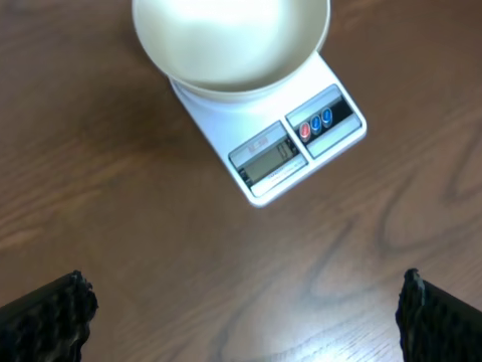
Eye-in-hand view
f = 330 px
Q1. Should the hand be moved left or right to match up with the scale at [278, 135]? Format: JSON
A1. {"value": "right"}

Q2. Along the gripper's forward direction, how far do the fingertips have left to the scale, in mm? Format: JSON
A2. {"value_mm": 257}

